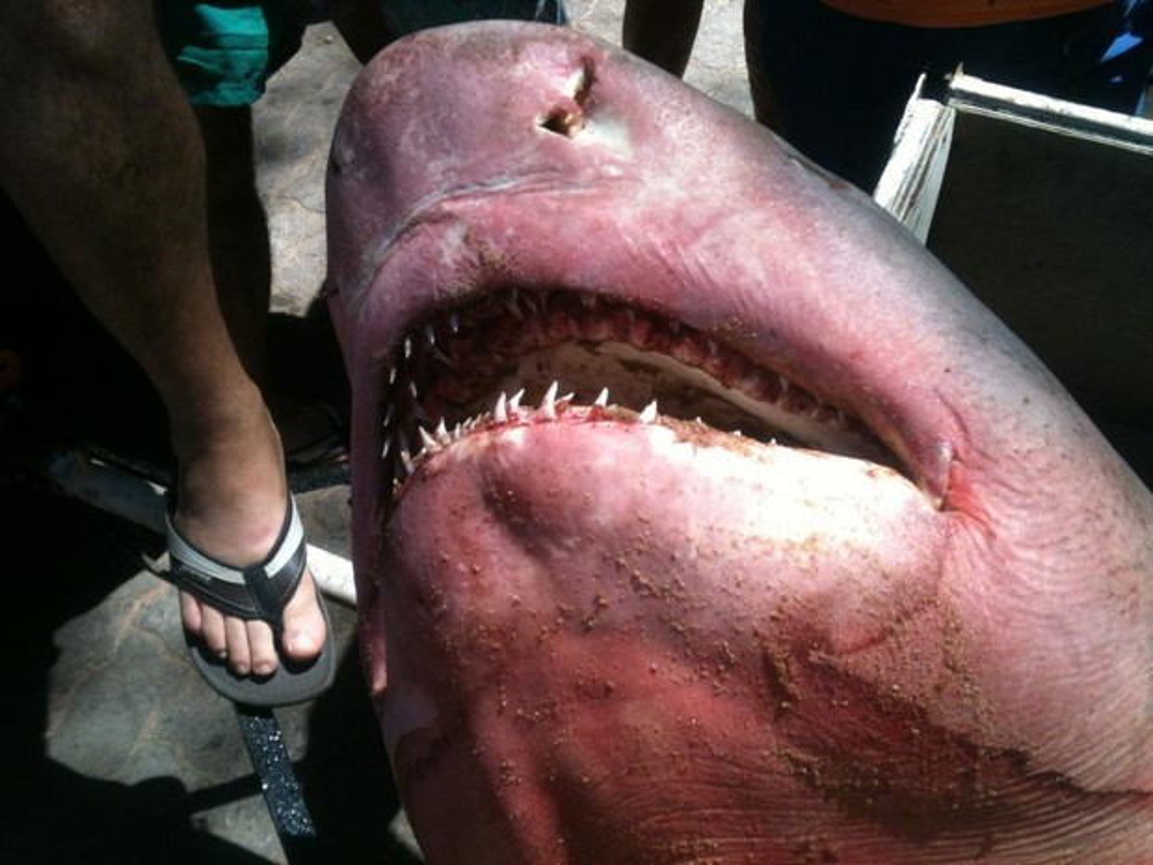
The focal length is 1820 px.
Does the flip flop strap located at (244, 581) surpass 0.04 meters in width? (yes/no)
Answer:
yes
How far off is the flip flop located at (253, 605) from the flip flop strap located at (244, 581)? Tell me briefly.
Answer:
Straight line: 0.02 meters.
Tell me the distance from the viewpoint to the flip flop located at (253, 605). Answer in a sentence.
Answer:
That's 1.35 meters.
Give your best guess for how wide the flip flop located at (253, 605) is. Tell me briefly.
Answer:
Just about 0.10 meters.
